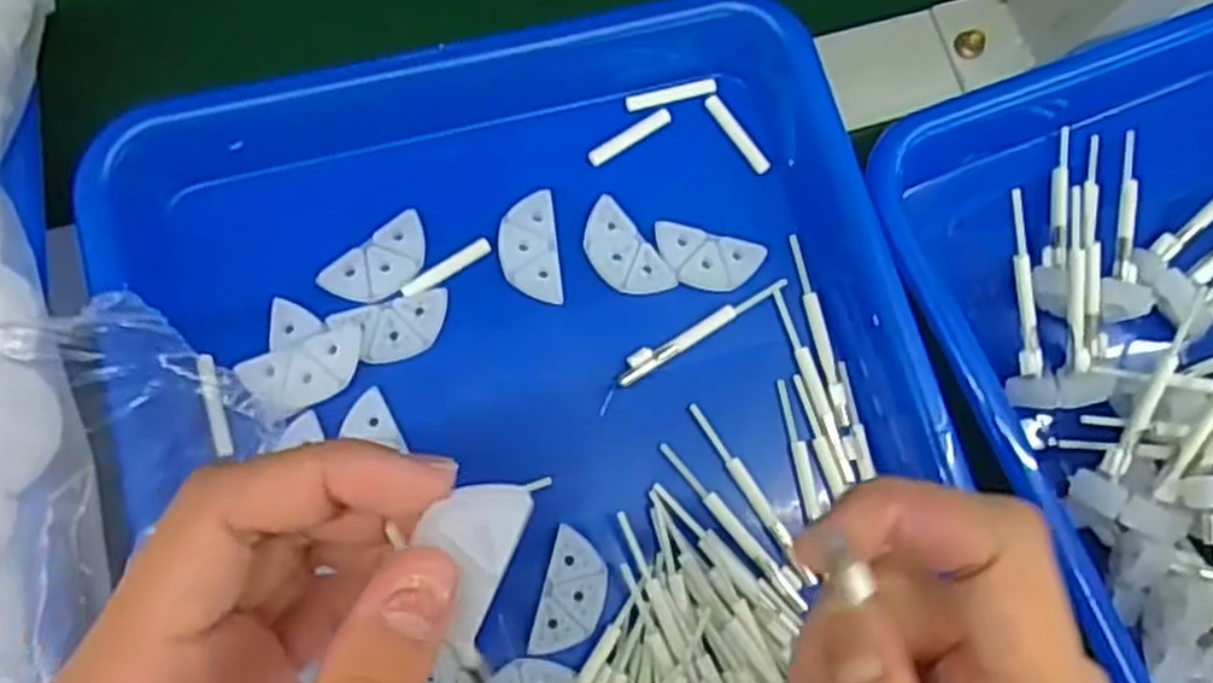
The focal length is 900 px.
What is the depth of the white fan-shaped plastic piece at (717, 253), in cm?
31.4
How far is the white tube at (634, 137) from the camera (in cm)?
32.3
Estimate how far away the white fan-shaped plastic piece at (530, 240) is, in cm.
30.8
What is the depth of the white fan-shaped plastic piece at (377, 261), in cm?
30.2
